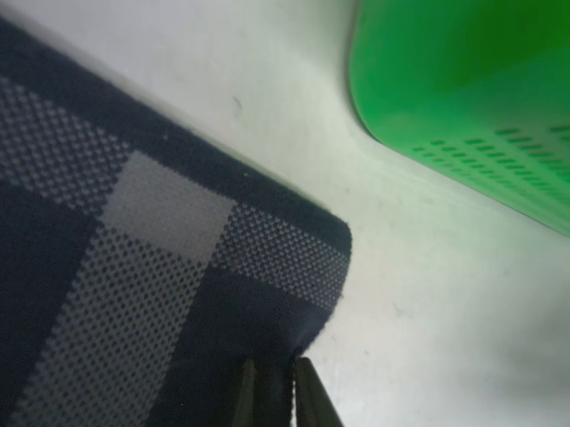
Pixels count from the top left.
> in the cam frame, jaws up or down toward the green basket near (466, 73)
Up.
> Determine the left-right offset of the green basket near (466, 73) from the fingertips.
6.2 cm to the right.
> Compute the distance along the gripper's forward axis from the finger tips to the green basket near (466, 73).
Roughly 1.8 cm.
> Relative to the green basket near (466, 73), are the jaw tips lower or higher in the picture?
Lower.
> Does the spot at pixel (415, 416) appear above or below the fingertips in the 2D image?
Below.
